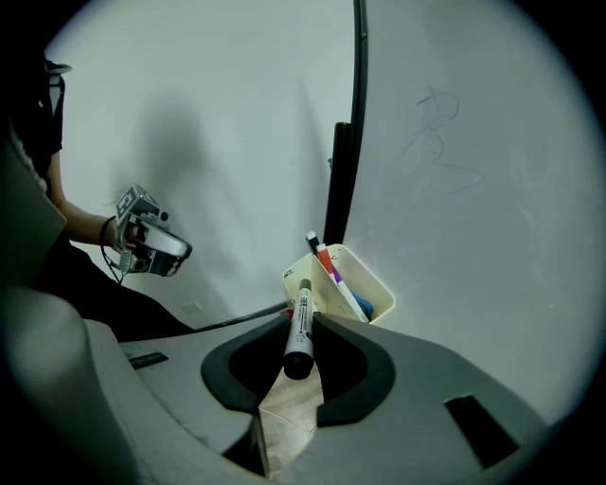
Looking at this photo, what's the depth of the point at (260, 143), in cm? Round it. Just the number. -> 45
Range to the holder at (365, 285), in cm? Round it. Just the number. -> 19
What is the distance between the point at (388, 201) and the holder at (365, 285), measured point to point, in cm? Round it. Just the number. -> 12
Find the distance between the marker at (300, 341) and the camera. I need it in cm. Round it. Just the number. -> 9
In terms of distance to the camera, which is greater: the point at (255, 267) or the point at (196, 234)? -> point at (255, 267)
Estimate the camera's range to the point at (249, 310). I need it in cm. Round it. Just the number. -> 93
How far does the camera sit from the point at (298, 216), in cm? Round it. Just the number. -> 69
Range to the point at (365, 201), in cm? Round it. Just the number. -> 16
